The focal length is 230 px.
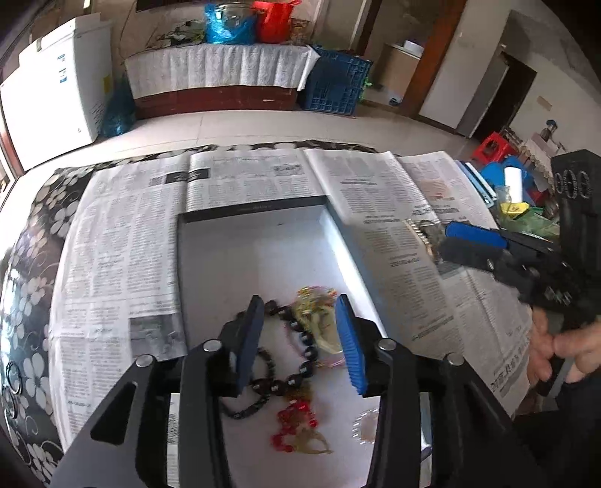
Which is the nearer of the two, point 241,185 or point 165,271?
point 165,271

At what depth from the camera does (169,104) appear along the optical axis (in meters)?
1.135

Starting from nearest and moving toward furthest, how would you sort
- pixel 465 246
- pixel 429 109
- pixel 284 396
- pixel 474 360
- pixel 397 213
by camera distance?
pixel 465 246 → pixel 284 396 → pixel 474 360 → pixel 397 213 → pixel 429 109

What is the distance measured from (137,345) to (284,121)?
1.474m

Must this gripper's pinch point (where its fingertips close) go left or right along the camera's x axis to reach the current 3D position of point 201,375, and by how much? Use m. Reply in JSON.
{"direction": "left", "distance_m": 0.030}

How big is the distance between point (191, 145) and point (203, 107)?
44.4cm

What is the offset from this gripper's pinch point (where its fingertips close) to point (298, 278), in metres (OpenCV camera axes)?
(0.002, -0.002, 0.106)

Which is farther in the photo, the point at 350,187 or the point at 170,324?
the point at 350,187

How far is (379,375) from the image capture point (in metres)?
0.066

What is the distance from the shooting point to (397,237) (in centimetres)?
29.9

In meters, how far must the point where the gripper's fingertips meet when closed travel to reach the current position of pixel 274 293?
0.095

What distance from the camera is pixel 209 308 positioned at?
199 millimetres

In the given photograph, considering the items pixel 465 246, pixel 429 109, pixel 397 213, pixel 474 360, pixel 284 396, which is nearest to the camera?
pixel 465 246

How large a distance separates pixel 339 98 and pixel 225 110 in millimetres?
830

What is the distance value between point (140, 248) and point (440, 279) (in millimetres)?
380

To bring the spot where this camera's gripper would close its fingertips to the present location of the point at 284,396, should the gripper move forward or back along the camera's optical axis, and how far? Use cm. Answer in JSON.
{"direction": "forward", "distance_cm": 3.6}

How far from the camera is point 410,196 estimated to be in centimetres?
36.8

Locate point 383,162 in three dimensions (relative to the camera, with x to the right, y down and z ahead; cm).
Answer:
(16.8, -16.5, 41.1)

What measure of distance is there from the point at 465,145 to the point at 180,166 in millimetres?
3290

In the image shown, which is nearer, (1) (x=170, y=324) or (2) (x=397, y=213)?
(1) (x=170, y=324)

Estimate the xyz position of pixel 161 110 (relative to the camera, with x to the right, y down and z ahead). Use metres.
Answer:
(-0.909, -0.909, 1.149)

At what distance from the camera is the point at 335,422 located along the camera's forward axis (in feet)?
0.526

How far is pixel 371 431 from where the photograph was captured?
0.156m

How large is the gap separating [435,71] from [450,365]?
8.837 ft

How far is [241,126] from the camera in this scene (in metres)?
1.214

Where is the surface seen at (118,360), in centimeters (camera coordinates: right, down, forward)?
(-16.8, 10.7, 14.9)

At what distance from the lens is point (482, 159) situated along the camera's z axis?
178.5 centimetres
